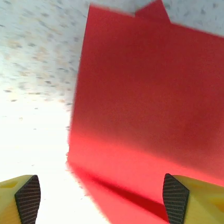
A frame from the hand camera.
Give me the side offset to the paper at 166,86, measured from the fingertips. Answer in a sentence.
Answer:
The side-to-side move that centers the gripper on the paper at 166,86 is 4.0 cm to the right.
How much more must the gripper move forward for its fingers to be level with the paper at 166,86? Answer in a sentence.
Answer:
Looking down the gripper's axis, the fingertips are behind the paper at 166,86 by 5.2 cm.
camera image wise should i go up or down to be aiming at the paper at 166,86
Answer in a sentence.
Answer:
To be aimed dead at the paper at 166,86, I should move in my camera view up.
